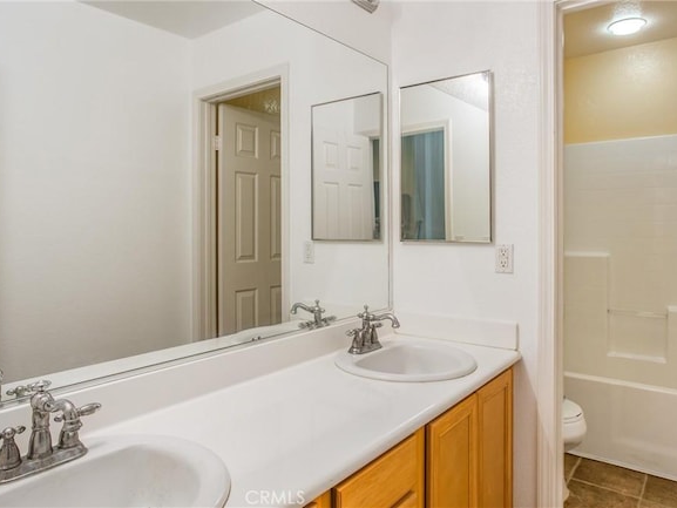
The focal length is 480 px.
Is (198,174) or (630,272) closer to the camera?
(198,174)

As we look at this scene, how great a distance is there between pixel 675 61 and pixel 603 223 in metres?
0.96

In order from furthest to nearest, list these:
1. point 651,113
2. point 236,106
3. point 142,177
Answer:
point 651,113 > point 236,106 > point 142,177

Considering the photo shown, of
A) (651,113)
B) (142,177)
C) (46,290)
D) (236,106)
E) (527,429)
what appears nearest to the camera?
(46,290)

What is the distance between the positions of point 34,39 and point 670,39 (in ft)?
10.2

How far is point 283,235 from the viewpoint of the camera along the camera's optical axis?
1658mm

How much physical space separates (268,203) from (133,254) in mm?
515

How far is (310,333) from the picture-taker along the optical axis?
1682 millimetres

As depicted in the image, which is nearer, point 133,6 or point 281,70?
point 133,6

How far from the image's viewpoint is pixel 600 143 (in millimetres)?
2876

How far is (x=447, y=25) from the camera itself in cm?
197

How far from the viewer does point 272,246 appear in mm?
1612

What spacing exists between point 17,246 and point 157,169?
1.30ft

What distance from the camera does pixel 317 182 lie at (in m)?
1.86

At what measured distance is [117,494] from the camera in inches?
35.2

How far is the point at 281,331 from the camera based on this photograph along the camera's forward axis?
1.61 metres

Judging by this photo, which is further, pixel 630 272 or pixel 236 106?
pixel 630 272

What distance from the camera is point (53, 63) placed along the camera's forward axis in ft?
3.39

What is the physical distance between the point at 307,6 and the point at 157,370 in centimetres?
137

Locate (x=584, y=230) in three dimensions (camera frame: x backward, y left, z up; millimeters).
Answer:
(-2929, -1488, 142)

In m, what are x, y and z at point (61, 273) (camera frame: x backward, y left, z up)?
(-1.06, 0.63, -0.05)

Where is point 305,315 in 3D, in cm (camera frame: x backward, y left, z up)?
(-174, 12, -22)

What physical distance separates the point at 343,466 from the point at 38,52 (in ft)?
3.51
